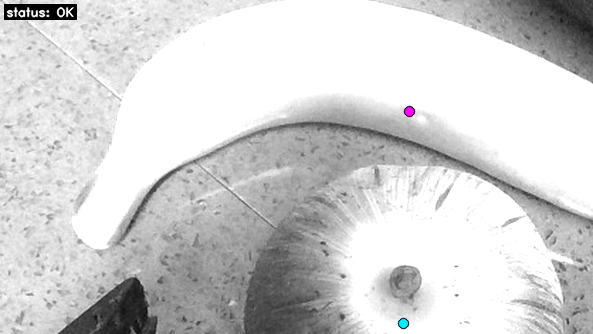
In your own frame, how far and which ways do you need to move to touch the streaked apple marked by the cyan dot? 0.6 cm right, then 0.7 cm down, then 0.2 cm back
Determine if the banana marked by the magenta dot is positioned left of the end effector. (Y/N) N
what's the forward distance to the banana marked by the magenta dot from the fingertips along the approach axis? 8.4 cm
